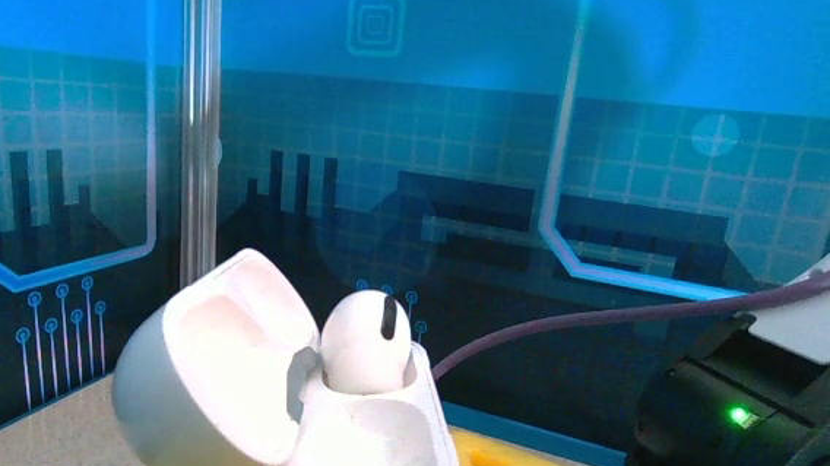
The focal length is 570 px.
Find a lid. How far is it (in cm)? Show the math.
Location: (209, 368)
Edge pixels: (169, 302), (276, 463)
Size in the image = √((276 - 169)² + (463 - 302)²) = 193 px
True size ≈ 2.1 cm
Depth = focal length · true size / size in the image = 570 · 2.1 / 193 = 6.2 cm
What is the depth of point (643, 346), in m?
0.656
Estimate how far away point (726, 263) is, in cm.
60.6
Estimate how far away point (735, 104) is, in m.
0.576
